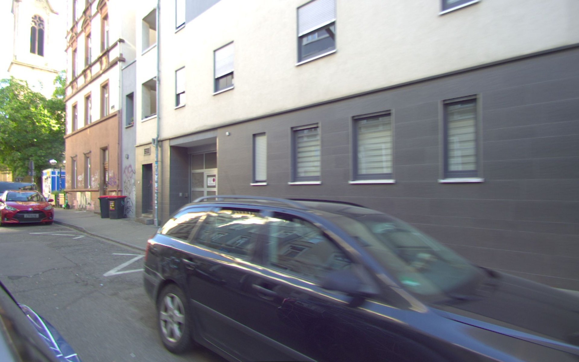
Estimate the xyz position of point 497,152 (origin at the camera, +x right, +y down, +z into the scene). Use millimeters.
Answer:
(3264, -405, 4616)

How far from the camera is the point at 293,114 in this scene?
24.4 ft

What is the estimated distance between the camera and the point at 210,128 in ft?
31.9

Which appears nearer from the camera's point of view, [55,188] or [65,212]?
[65,212]

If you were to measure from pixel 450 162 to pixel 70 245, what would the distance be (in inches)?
373

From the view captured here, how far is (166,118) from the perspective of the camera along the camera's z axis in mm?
11755

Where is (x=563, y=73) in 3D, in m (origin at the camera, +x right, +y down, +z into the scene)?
(3.84, -1.42, 4.15)

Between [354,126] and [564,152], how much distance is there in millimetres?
3338

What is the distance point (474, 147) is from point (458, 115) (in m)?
0.59

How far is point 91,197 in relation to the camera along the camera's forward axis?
1784cm

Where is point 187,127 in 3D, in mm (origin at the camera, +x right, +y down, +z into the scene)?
(-3474, -1836, 10730)

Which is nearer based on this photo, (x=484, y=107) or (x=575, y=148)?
(x=575, y=148)

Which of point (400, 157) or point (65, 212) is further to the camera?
point (65, 212)

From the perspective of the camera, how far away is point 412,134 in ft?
18.0

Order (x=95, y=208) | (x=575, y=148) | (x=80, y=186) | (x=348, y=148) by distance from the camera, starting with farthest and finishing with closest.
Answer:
(x=80, y=186) > (x=95, y=208) > (x=348, y=148) > (x=575, y=148)

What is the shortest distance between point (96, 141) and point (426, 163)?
59.4 ft

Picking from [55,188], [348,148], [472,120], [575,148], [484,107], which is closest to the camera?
[575,148]

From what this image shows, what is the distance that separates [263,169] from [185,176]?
5107 mm

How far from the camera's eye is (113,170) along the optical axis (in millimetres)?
15420

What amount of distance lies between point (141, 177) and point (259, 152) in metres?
7.42

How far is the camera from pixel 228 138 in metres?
9.14

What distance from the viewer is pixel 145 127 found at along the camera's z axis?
1303 centimetres

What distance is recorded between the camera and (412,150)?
5474 millimetres
